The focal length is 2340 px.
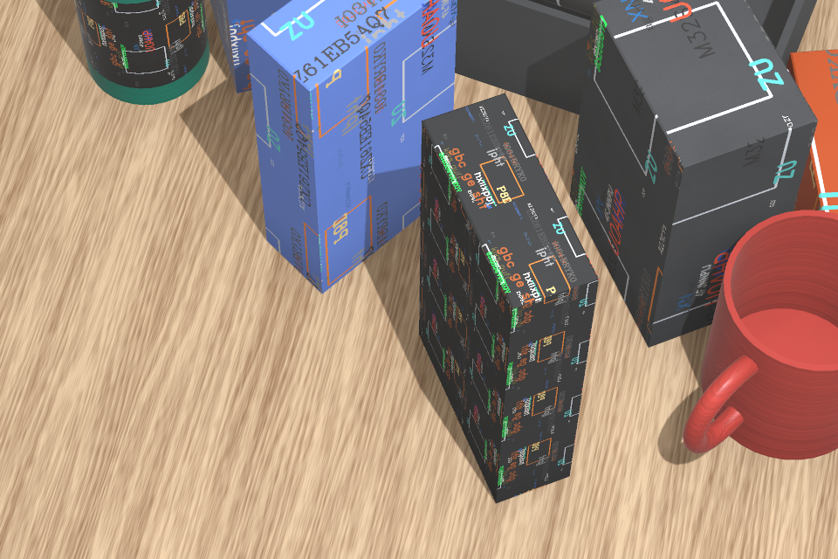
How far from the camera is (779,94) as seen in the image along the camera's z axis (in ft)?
3.267

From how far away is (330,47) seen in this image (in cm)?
99.0

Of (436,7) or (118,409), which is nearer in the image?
(436,7)

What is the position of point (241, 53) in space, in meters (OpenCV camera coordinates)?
(-0.088, -0.112, 1.160)

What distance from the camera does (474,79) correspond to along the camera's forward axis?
1194mm

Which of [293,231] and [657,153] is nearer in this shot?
[657,153]

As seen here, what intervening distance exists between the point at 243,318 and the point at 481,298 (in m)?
0.197

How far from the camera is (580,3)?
117.5 cm

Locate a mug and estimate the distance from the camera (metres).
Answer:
(790, 321), 1.122 metres

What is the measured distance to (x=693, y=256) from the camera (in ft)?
3.456

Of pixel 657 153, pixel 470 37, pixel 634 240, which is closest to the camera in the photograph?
pixel 657 153

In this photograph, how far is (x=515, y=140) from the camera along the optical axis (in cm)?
95.4

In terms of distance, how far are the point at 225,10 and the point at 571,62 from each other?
0.560ft

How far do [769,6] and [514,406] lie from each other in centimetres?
32.6

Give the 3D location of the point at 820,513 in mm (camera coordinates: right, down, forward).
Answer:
(184, 107, 1077)

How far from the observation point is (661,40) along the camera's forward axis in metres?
1.009

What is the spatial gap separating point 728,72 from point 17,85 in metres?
0.386

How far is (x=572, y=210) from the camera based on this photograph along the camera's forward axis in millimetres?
1156
